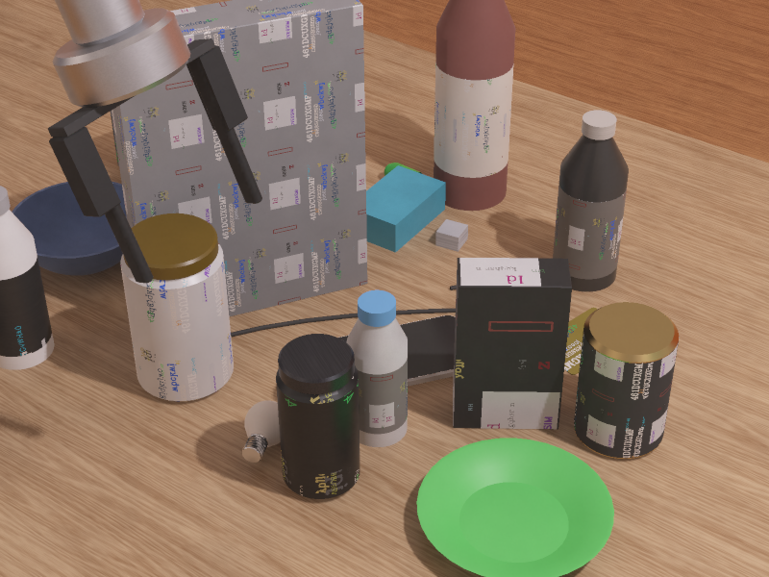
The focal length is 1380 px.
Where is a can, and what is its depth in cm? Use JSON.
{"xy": [625, 379], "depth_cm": 106.8}
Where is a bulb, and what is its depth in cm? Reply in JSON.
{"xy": [260, 430], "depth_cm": 111.2}
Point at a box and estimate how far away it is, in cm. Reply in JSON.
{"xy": [510, 341], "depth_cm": 109.6}
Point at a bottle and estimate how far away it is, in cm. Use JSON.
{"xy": [591, 204], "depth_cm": 124.3}
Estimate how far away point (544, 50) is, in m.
3.318
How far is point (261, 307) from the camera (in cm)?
128.2
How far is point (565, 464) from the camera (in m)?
1.095
